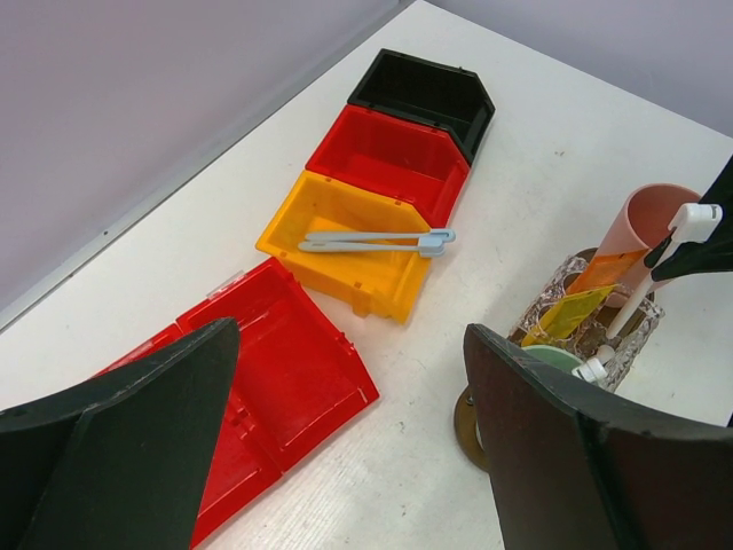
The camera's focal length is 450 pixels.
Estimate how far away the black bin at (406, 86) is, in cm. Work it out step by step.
Physical size: about 18.2 cm
Opposite edges: (370, 67), (487, 126)
Size in pixels = sqrt((487 - 370)^2 + (126 - 67)^2) = 131 px
Distance from the camera = focal length * physical size / size in pixels = 450 * 18.2 / 131 = 62.5 cm
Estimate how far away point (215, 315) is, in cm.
47.1
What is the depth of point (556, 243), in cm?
57.5
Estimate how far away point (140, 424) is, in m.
0.088
